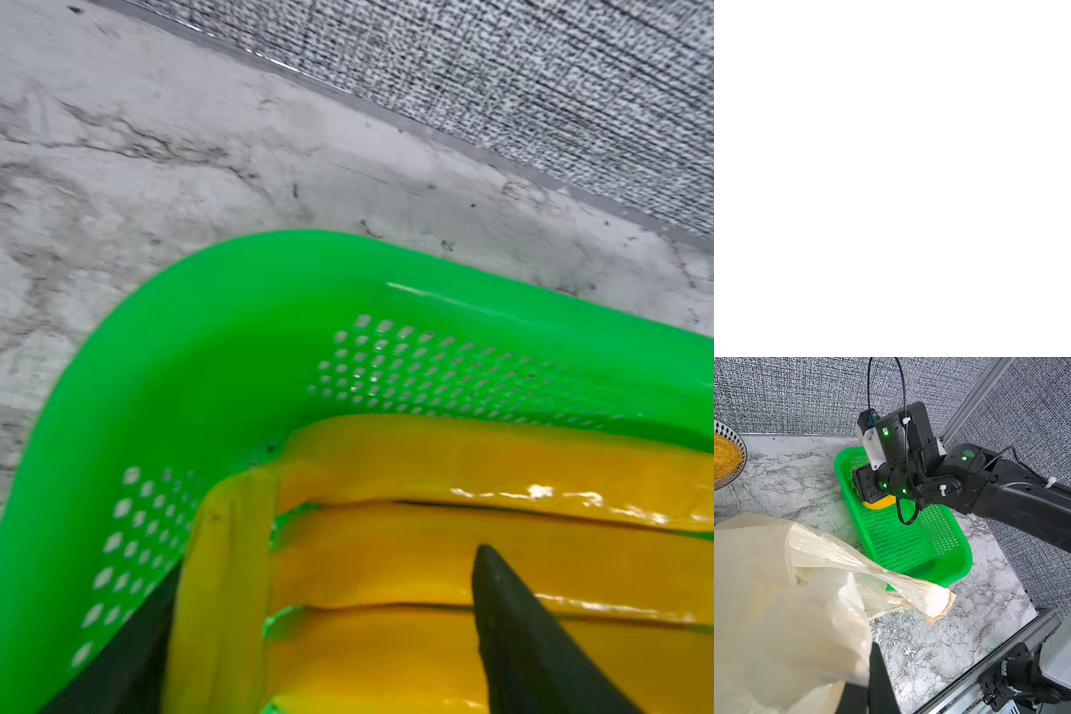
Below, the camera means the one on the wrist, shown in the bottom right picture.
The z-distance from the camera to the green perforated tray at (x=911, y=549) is 56.8 cm.
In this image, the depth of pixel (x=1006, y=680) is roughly 50.7 cm.
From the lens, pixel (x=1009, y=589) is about 69.5 cm away.
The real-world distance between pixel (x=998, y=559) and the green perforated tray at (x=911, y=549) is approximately 33.9 cm.
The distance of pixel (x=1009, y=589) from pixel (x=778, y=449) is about 79.3 cm.
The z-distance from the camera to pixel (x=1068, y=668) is 38.9 cm.
